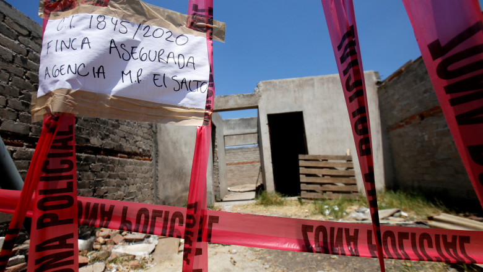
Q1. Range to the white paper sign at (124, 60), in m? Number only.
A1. 0.443

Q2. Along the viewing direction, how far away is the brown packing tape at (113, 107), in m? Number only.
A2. 0.436

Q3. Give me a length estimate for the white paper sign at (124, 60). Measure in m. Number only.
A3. 0.278

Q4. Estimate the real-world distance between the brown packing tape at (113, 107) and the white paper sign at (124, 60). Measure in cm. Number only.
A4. 8.0

